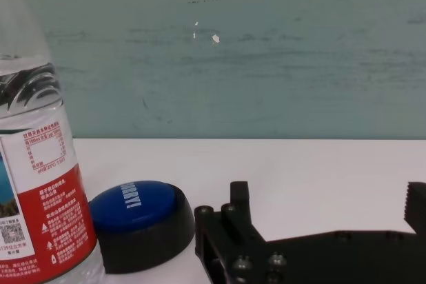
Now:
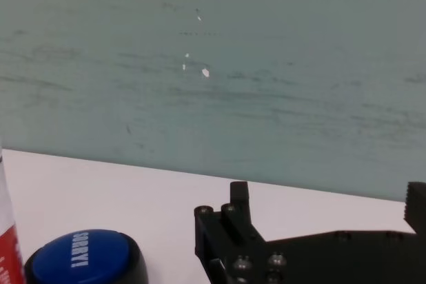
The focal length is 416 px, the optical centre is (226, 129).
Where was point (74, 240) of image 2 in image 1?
[122, 189]
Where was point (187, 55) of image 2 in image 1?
[196, 23]
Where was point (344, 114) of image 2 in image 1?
[352, 62]
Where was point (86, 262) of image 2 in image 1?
[139, 203]
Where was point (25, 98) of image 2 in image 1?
hidden
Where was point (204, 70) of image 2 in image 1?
[214, 36]
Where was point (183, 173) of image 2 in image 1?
[202, 139]
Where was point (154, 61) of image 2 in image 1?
[164, 33]
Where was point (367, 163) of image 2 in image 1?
[378, 107]
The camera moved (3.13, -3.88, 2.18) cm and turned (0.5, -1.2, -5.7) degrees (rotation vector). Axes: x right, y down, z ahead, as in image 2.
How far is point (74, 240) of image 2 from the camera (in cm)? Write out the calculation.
Same point in image 1: (122, 189)
Lens distortion: small
Without the rotation = (122, 189) rotated by (-0.5, 1.2, 5.7) degrees = (125, 182)
Parallax in y = 182 - 240 = -58 px
Pixels from centre = 182 - 129 = 53 px
Depth = (focal length * move down - pixels from centre * move ahead) / parallax = (416 * (-3.88) - 53 * 2.18) / (-58) = (-1614.08 - 115.54) / (-58) = -1729.62 / (-58) = 29.8 cm
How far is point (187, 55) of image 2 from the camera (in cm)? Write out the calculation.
Same point in image 1: (196, 23)
Lens distortion: small
Without the rotation = (196, 23) rotated by (-0.5, 1.2, 5.7) degrees = (215, 25)
Parallax in y = 25 - 55 = -30 px
Pixels from centre = 25 - 129 = -104 px
Depth = (focal length * move down - pixels from centre * move ahead) / parallax = (416 * (-3.88) - (-104) * 2.18) / (-30) = (-1614.08 - (-226.72)) / (-30) = -1387.36 / (-30) = 46.2 cm
